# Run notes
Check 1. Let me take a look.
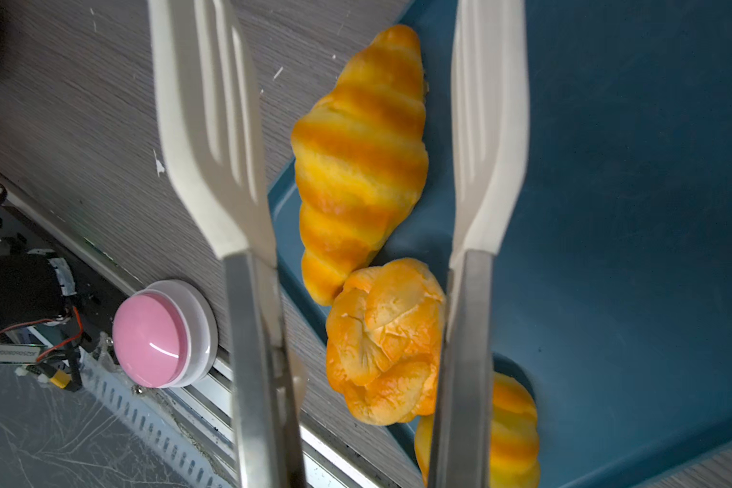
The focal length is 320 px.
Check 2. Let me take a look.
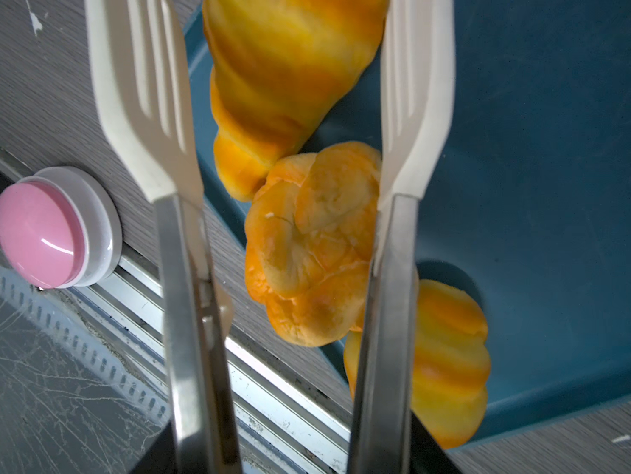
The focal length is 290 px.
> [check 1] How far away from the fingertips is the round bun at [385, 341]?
3 inches.
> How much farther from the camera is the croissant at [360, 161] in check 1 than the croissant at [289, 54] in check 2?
2 inches.
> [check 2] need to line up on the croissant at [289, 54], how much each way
Left by 0 inches, up by 4 inches.
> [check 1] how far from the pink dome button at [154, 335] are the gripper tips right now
9 inches.
